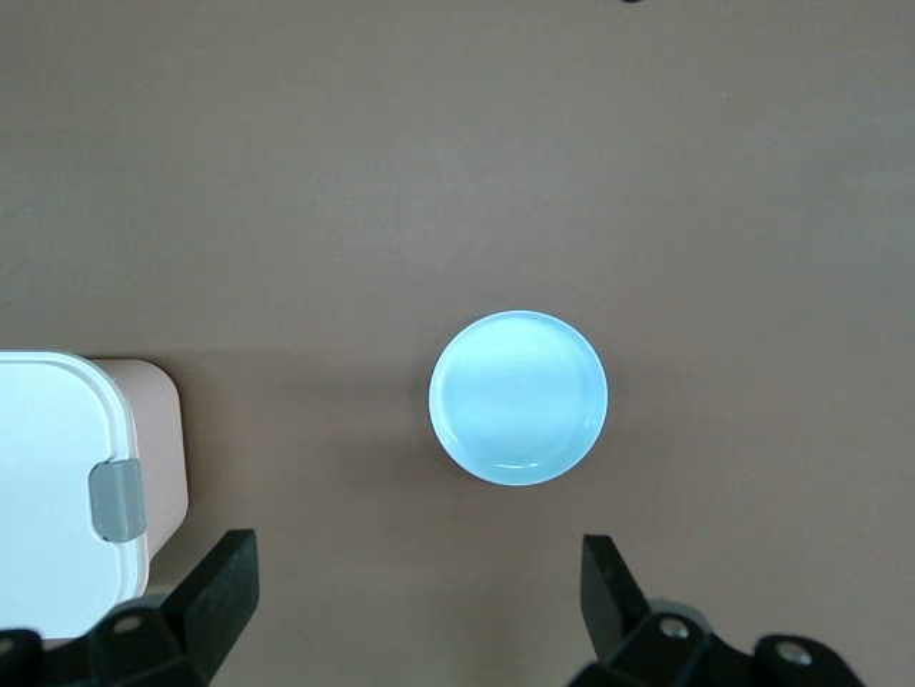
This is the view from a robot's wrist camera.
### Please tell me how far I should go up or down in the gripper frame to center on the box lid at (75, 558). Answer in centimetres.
14.3 cm down

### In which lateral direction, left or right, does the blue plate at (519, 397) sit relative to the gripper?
Right

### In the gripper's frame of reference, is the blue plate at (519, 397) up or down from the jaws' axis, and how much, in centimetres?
4.3 cm down

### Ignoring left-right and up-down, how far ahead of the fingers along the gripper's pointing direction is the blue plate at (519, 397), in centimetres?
Around 41.9 cm

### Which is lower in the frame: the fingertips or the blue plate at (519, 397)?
The fingertips

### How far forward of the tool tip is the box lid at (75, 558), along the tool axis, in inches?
Around 10.4 in

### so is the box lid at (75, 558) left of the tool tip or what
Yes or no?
Yes

